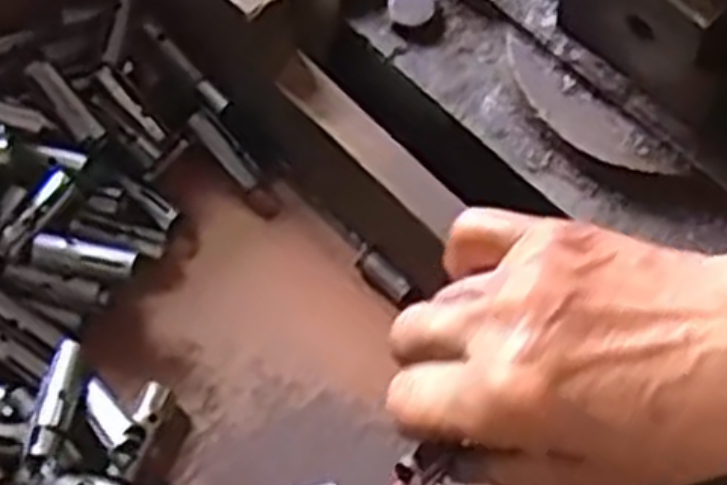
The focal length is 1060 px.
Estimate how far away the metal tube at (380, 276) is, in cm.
41.4
